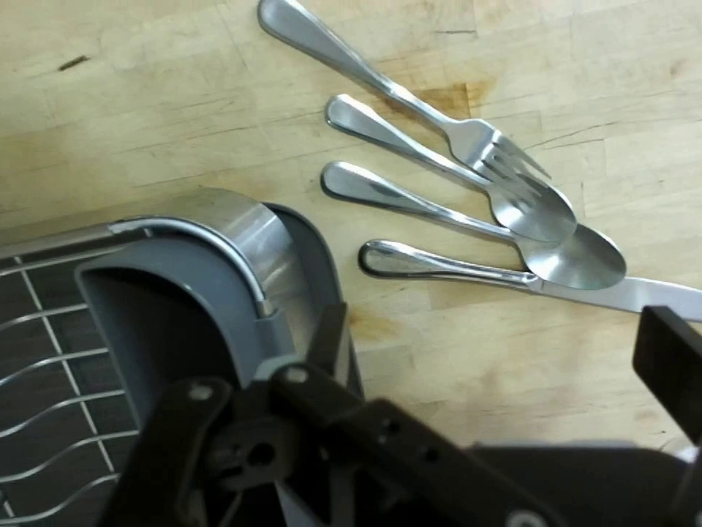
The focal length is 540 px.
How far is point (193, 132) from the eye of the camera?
0.346m

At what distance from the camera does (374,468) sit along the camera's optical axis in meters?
0.086

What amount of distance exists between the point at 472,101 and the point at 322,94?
90 millimetres

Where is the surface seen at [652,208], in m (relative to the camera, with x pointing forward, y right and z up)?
(0.317, 0.185, 0.033)

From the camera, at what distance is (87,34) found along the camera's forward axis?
33.6cm

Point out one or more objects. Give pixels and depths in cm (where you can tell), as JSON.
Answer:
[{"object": "knife", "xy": [677, 299]}, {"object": "steel dishrack", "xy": [238, 220], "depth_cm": 25.8}, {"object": "grey utensil holder", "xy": [209, 271], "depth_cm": 22.1}, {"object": "silver fork", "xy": [469, 141], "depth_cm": 32.0}]

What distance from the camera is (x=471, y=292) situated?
352 millimetres

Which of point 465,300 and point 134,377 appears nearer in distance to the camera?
point 134,377

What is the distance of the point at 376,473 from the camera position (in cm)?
8.5

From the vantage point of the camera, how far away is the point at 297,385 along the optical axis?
0.112 m

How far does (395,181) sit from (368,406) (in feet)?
0.831

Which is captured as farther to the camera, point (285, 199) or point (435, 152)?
point (285, 199)

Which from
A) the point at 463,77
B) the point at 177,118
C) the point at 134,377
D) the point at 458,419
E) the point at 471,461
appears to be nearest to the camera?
the point at 471,461

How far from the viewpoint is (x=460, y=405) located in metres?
0.380

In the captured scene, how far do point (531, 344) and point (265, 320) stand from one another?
0.203 meters

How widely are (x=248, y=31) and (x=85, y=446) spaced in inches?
11.49

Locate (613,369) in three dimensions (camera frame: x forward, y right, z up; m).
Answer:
(0.354, 0.179, -0.072)

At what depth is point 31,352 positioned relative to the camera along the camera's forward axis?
358 millimetres
